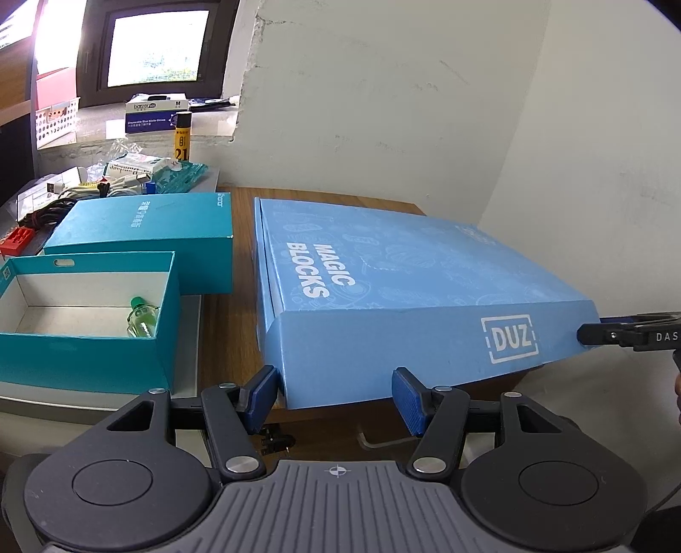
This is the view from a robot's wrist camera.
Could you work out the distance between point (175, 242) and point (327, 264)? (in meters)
0.114 meters
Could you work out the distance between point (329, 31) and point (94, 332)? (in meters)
0.548 meters
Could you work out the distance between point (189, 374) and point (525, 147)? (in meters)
0.733 meters
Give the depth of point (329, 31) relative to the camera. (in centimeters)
39.8 centimeters
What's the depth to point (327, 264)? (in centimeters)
20.8 centimeters
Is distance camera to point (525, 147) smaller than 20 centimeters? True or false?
False
